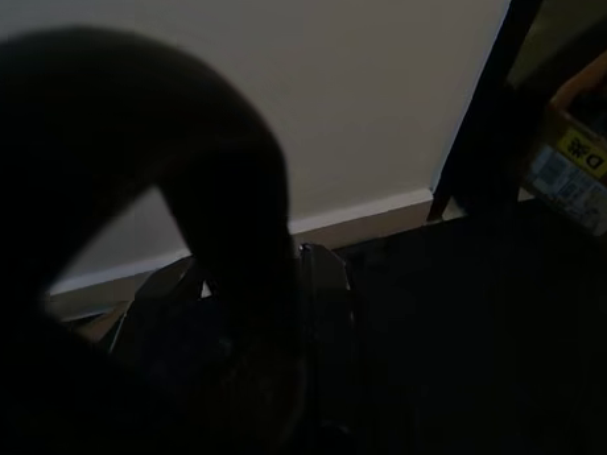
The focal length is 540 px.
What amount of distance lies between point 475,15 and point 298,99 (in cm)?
18.0

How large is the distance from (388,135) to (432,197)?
0.17 m

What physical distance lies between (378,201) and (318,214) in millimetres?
83

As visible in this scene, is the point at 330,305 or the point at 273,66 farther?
the point at 273,66

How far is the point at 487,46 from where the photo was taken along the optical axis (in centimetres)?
51.8

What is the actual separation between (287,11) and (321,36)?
4.4 centimetres

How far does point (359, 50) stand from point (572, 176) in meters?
0.42

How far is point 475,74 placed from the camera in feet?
1.80

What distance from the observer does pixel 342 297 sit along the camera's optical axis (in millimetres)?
79

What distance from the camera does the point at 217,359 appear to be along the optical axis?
7.2 centimetres

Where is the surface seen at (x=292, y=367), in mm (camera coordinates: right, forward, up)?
(-2, 74, -19)

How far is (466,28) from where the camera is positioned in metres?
0.49

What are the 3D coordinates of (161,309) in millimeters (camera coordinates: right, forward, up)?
(-20, 79, -12)

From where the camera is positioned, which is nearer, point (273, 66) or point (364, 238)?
point (273, 66)

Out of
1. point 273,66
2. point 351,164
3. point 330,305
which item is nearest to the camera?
point 330,305

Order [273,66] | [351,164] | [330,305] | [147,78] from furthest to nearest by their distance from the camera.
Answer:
1. [351,164]
2. [273,66]
3. [330,305]
4. [147,78]

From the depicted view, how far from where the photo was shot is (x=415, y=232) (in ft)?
2.61

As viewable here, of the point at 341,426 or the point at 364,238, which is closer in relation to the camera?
the point at 341,426

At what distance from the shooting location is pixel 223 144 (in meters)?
0.06

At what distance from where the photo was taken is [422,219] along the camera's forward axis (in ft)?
2.55

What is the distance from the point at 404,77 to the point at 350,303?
48.1cm

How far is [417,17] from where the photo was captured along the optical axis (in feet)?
1.52

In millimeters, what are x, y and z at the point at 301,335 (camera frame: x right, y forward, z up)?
(0, 73, -14)
